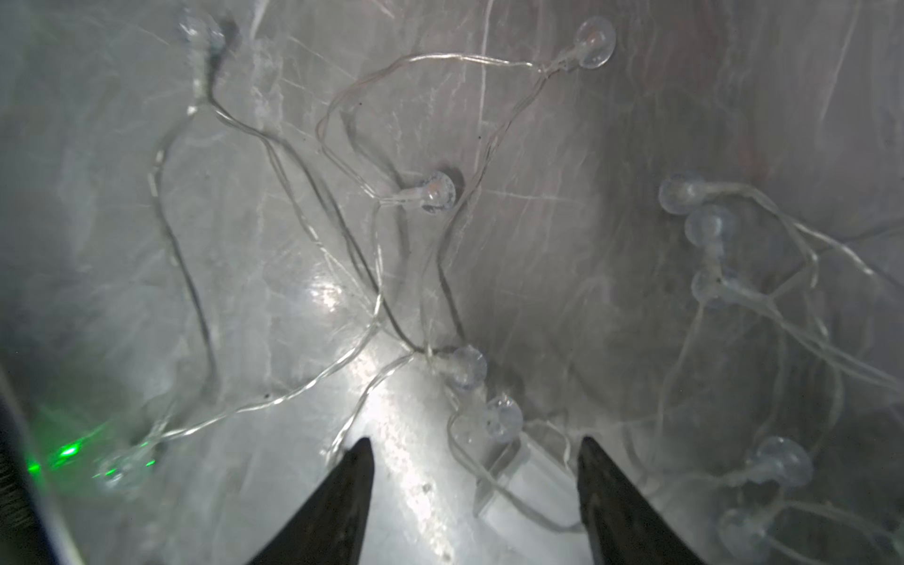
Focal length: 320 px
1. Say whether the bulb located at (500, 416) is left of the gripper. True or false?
false
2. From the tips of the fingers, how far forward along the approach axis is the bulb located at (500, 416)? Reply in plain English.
Only counting the approach direction, the bulb located at (500, 416) is forward of the fingertip plane by 3.5 cm.
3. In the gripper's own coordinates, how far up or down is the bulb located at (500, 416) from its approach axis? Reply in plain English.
In the gripper's own frame, the vertical correction needed to align with the bulb located at (500, 416) is 2.5 cm down.
